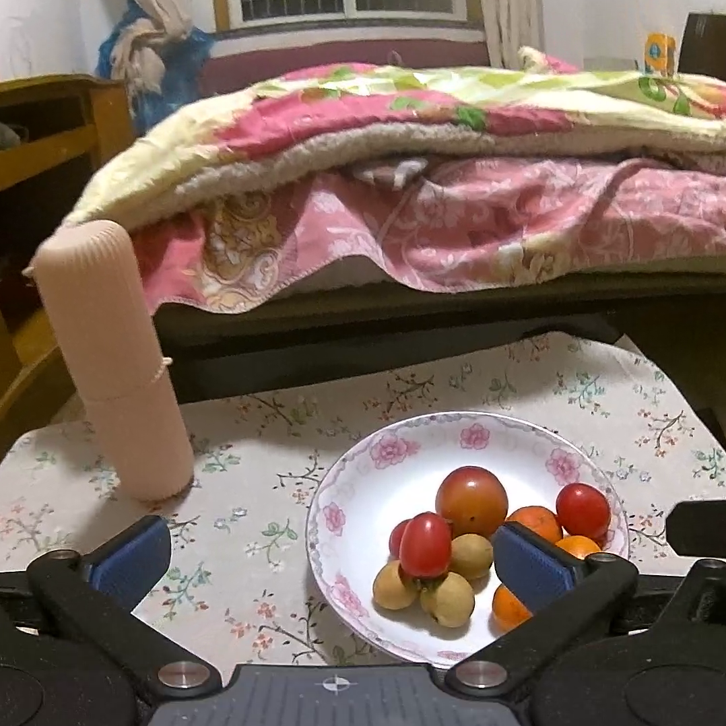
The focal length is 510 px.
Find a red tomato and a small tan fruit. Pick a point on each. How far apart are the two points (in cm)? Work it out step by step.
Red tomato: at (428, 536), depth: about 24.5 cm
Small tan fruit: at (394, 590), depth: about 24.8 cm
Gap in the image plane: about 3.4 cm
Depth gap = 24.8 - 24.5 = 0.3 cm
Total distance = sqrt(gap in the image plane^2 + depth gap^2) = sqrt(3.4^2 + 0.3^2) = 3.4 cm
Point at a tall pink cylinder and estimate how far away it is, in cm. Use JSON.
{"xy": [87, 277], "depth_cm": 23.7}
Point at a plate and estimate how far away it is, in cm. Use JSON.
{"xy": [390, 475], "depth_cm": 32.8}
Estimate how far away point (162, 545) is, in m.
0.136
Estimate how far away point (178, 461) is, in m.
0.336
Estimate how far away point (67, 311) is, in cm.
24.4
